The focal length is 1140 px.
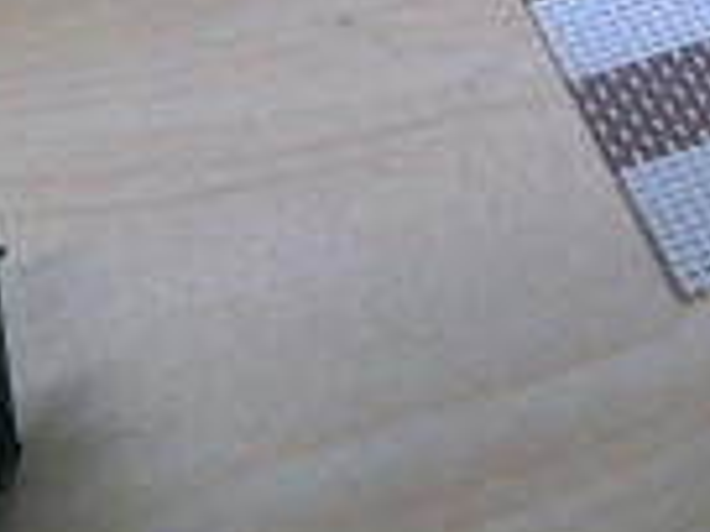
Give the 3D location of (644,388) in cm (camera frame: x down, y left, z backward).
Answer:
(1.1, -2.7, -10.4)

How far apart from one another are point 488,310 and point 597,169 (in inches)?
0.77

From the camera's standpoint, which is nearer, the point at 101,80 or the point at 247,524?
the point at 247,524

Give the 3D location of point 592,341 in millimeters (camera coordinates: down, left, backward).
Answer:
(7, -22, -107)

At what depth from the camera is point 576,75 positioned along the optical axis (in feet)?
0.391

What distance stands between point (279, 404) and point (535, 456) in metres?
0.024

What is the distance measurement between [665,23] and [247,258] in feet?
0.171

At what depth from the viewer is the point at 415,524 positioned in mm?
100

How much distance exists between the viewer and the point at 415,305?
0.109m

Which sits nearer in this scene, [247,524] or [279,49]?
[247,524]

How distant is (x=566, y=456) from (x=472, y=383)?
0.011 m

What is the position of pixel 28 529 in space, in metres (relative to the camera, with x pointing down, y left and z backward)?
(0.023, 0.028, -0.100)

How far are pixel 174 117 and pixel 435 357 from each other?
0.123ft

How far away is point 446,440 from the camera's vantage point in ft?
0.337

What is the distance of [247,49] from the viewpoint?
12.2 centimetres

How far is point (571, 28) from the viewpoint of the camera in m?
0.122

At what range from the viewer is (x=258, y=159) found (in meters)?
0.116

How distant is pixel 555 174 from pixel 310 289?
28 mm

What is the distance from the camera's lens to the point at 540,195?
113 mm

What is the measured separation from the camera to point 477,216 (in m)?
0.112
